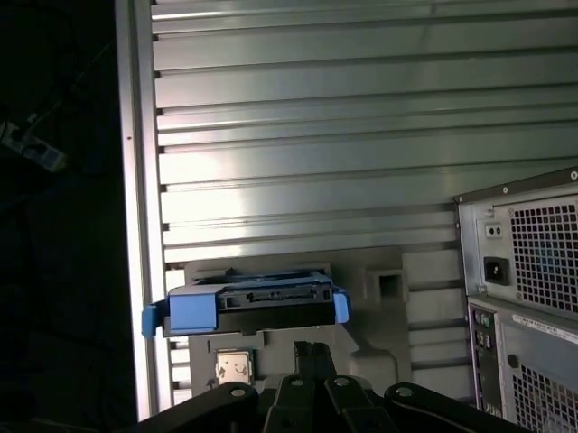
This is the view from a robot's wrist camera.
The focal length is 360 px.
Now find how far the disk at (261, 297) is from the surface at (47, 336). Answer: The distance is about 49.6 in.
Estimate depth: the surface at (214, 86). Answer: I'd say 14.5 in.
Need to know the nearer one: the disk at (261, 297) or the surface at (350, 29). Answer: The disk at (261, 297) is closer.
